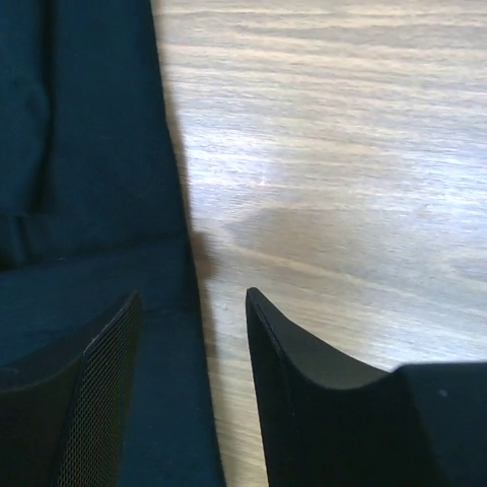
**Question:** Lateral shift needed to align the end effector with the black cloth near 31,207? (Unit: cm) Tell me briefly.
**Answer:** Maybe 9.3 centimetres left.

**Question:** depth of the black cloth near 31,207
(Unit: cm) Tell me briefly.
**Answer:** Roughly 22.5 centimetres from the viewpoint.

